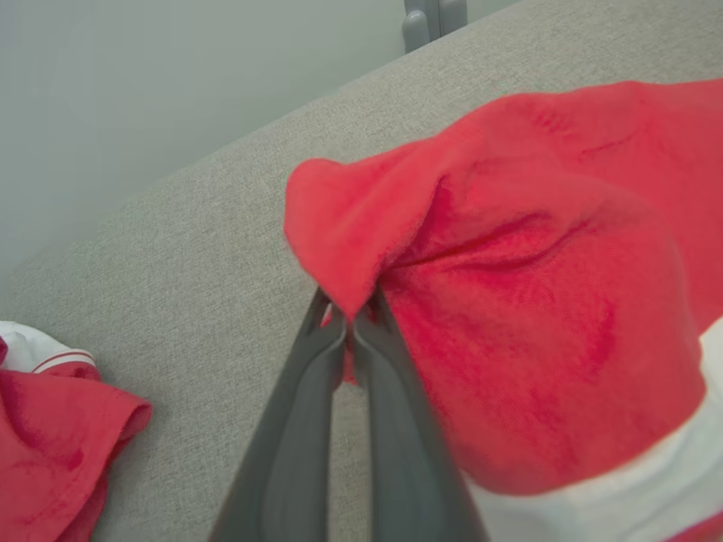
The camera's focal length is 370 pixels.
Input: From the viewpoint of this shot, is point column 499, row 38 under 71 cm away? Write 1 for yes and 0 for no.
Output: 1
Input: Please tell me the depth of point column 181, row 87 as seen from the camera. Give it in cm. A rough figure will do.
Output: Roughly 50 cm
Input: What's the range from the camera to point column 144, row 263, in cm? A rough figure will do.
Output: Roughly 26 cm
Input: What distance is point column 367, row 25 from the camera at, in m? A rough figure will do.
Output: Roughly 0.53 m
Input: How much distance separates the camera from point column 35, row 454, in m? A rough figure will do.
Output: Roughly 0.16 m
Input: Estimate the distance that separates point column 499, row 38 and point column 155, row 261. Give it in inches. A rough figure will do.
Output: Roughly 12 in
